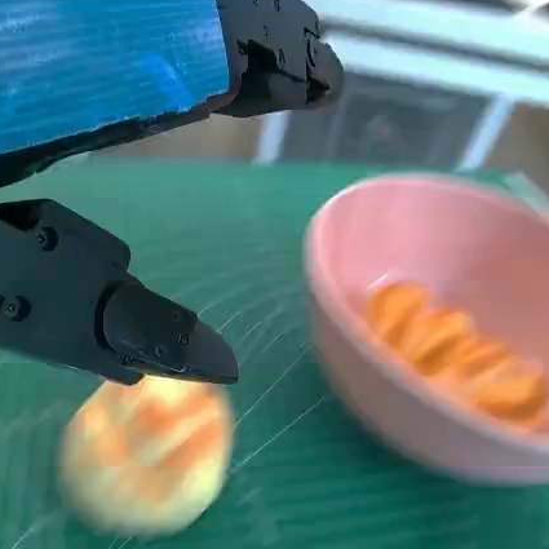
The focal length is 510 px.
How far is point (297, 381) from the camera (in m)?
0.305
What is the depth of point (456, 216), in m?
0.343
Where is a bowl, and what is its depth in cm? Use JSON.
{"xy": [543, 284], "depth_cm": 31.9}
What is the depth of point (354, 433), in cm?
28.5
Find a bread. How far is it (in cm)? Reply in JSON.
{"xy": [146, 446], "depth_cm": 21.2}
